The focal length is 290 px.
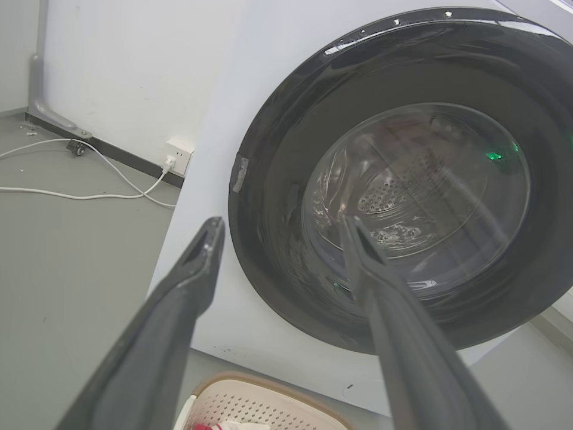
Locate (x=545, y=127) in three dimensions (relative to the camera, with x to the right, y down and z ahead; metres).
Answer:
(0.300, -0.101, 0.324)

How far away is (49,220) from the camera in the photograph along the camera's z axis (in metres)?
0.781

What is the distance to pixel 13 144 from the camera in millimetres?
953

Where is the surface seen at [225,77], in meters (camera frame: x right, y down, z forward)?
(-0.074, -0.168, 0.351)

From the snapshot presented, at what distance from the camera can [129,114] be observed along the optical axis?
104.8 cm

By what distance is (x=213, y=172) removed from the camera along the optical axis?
0.415 meters

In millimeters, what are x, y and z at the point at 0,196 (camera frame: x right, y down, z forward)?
(-777, -50, 774)

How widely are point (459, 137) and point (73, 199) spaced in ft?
3.309

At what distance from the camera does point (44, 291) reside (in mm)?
626

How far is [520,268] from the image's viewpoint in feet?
1.373

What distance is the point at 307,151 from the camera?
0.379 m

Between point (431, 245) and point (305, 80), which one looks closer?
point (305, 80)

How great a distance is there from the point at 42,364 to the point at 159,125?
80.7cm

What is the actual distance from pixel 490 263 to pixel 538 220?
89 millimetres

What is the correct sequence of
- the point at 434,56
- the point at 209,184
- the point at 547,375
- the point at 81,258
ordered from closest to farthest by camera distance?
the point at 434,56 < the point at 209,184 < the point at 81,258 < the point at 547,375

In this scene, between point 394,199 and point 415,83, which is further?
point 394,199

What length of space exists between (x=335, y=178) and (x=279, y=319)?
0.950ft

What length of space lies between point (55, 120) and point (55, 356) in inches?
35.27

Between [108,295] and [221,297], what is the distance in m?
0.331

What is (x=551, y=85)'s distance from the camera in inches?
11.93

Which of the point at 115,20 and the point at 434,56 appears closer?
the point at 434,56

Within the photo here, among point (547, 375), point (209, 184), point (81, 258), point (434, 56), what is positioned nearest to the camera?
point (434, 56)

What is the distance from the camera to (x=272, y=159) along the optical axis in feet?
1.227
